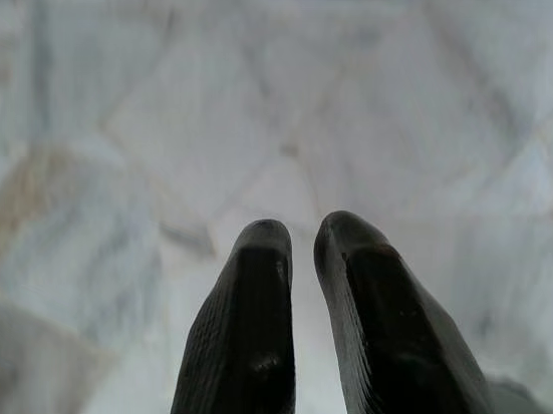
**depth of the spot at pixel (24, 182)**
The spot at pixel (24, 182) appears at a camera distance of 85.4 cm.

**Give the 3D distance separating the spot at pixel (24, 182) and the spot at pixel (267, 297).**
The segment joining the spot at pixel (24, 182) and the spot at pixel (267, 297) has a length of 95.3 cm.

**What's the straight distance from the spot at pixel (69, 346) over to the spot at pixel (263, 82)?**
The Euclidean distance from the spot at pixel (69, 346) to the spot at pixel (263, 82) measures 64.5 cm.

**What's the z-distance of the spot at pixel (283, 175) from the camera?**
The z-distance from the camera to the spot at pixel (283, 175) is 75.1 cm.

